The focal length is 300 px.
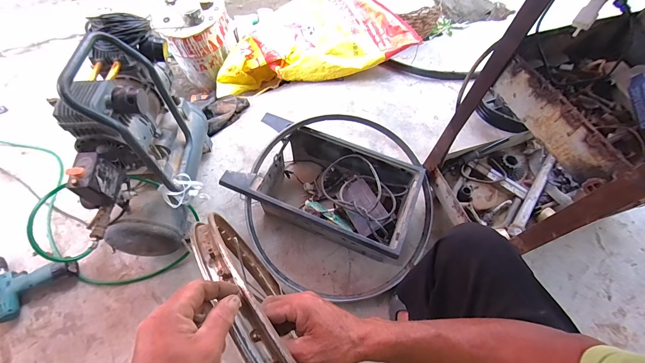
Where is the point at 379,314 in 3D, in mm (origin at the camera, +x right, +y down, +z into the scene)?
(153, 357, 810)

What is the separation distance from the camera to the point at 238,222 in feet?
2.970

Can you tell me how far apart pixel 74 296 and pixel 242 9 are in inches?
70.34

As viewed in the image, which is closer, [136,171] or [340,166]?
[136,171]

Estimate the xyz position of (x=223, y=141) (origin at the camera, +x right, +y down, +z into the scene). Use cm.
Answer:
(-36.2, -14.6, 109.6)

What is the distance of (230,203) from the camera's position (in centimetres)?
95.7

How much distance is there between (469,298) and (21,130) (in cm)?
162.9

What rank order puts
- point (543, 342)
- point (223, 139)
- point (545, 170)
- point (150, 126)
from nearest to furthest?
point (543, 342) → point (150, 126) → point (545, 170) → point (223, 139)

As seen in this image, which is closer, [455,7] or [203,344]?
[203,344]

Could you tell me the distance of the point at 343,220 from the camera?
870mm

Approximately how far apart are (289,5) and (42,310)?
5.225ft

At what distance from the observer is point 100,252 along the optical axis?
868mm

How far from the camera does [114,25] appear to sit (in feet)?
2.120

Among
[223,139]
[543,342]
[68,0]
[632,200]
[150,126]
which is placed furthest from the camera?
[68,0]

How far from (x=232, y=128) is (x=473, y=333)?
3.338 ft

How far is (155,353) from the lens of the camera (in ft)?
0.811

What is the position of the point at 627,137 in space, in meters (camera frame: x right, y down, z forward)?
(0.525, -0.076, 0.518)

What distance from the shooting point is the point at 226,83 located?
127.9 centimetres

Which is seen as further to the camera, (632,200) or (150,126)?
(150,126)

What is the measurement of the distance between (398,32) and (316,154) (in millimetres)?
687

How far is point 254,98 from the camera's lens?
1.268m

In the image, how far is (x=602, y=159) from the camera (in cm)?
43.5

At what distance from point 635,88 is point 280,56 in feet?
3.543
